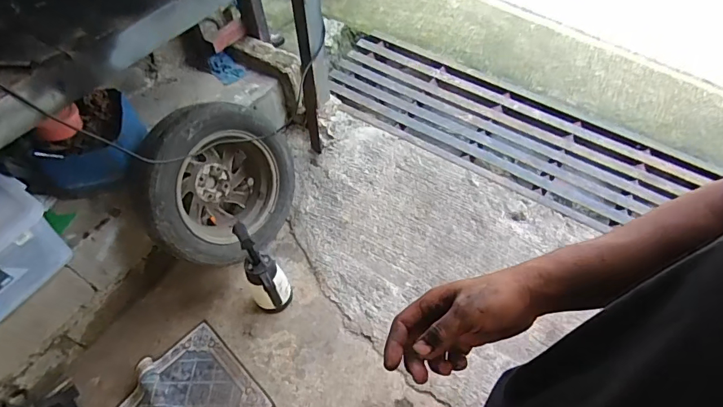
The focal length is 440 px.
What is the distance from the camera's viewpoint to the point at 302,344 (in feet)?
4.809

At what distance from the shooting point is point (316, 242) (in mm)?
1660

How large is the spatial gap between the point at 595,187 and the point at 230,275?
55.28 inches

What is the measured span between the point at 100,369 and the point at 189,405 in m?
0.363

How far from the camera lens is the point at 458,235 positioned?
154.6 centimetres

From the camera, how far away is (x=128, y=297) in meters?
1.556

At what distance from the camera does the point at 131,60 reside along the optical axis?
91.6 cm

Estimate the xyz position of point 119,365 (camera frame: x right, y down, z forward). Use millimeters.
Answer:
(-820, 547, 1477)

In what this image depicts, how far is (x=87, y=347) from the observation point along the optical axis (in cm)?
148.8

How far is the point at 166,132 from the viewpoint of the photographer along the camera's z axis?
1.311 m

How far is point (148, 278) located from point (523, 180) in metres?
1.434

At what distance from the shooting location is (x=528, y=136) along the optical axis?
1779 mm

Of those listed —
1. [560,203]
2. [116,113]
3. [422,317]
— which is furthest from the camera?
[560,203]

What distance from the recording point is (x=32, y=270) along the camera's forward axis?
1.192m

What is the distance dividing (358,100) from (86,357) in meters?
1.394

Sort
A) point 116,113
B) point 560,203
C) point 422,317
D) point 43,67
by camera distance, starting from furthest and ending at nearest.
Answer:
point 560,203
point 116,113
point 43,67
point 422,317

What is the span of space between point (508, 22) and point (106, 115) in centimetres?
199.9

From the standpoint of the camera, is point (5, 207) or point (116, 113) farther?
point (116, 113)

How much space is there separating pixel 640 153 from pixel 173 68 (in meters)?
1.898

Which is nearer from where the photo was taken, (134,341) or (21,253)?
(21,253)

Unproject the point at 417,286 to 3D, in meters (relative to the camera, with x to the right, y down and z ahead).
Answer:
(0.190, 0.285, 1.496)

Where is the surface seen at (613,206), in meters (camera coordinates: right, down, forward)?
(0.910, 0.011, 1.577)
